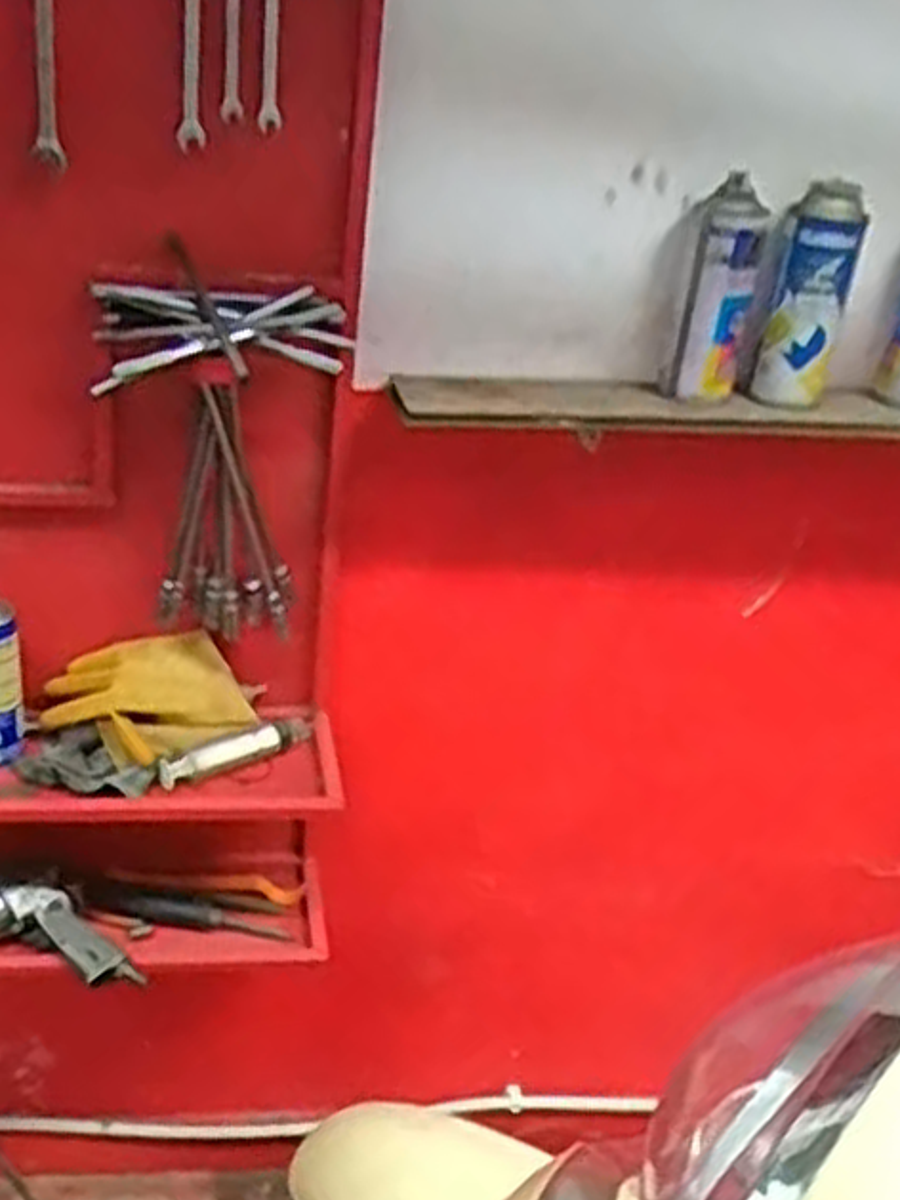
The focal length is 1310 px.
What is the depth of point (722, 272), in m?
1.06
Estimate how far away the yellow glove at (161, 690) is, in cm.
123.1
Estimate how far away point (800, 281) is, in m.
1.08
